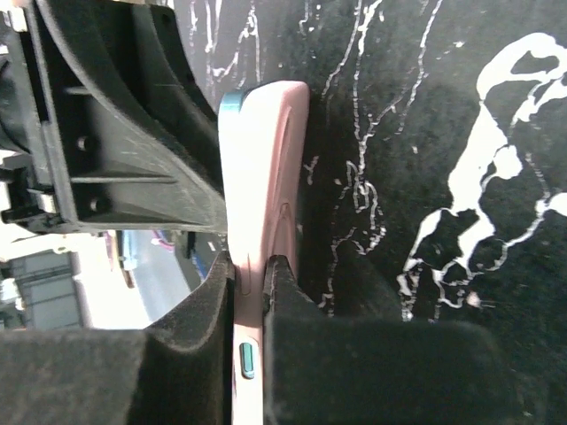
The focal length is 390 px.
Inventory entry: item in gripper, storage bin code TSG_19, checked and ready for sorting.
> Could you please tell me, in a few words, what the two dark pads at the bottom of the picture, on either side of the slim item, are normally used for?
Gripping and holding objects
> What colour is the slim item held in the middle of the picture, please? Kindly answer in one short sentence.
The slim item is pale pink.
> Would you say the pink phone case @ (269, 168) sits under 160 millimeters away from the camera? True or false?
True
> How much distance separates the camera from the point at (379, 306)?
158 millimeters
> Tell me the depth offset from the point at (517, 240) to the point at (104, 132).
67 millimeters
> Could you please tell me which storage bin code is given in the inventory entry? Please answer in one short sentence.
The storage bin code is TSG_19.
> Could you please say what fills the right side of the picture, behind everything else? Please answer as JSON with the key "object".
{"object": "marble-patterned surface"}
